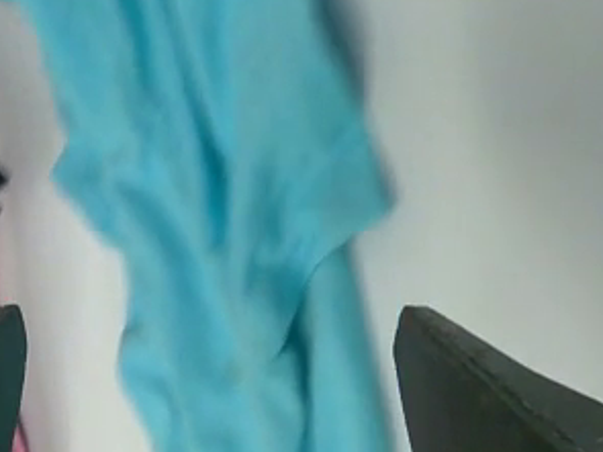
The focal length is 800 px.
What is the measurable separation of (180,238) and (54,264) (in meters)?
0.158

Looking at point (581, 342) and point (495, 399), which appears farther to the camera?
point (581, 342)

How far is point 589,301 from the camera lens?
223 mm

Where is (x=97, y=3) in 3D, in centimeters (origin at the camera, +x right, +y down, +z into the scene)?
(-7.9, -8.8, 31.1)

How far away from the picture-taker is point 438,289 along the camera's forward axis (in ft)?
0.858

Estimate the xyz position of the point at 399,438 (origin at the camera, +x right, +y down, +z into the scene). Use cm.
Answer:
(3.1, 6.5, 26.6)

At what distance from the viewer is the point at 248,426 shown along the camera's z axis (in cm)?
30.7

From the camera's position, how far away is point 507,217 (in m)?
0.239

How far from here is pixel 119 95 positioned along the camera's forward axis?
31.1 cm

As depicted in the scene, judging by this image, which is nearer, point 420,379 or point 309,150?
point 420,379

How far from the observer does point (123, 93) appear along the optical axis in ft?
1.015

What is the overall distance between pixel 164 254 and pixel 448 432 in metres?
0.210

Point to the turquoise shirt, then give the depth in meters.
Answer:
[242,264], 0.285 meters

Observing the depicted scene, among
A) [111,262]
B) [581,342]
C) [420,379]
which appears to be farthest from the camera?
[111,262]

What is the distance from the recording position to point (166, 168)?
30.5 centimetres

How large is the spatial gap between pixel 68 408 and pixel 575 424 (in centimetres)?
40.7

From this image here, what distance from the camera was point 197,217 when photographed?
297 millimetres

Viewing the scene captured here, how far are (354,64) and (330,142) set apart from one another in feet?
0.110
